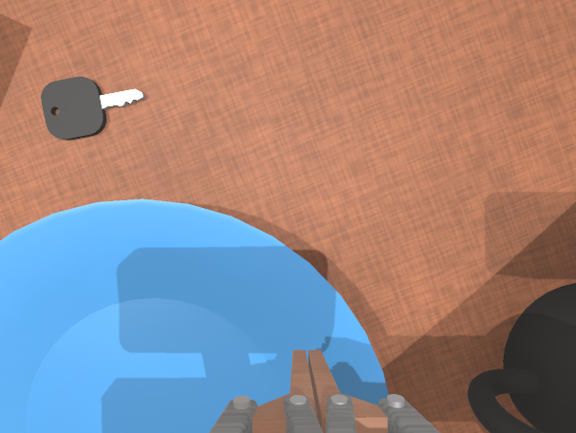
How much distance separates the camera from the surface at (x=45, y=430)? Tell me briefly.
19.1 centimetres, roughly.
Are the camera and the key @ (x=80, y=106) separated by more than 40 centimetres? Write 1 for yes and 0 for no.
0
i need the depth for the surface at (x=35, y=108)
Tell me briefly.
The camera is 18.6 centimetres from the surface at (x=35, y=108).
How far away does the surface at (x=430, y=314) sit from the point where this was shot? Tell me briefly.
The depth is 19.3 centimetres.
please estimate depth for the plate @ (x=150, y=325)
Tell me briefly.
I'd estimate 18.8 centimetres.
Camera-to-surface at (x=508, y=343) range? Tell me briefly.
I'd estimate 19.3 centimetres.
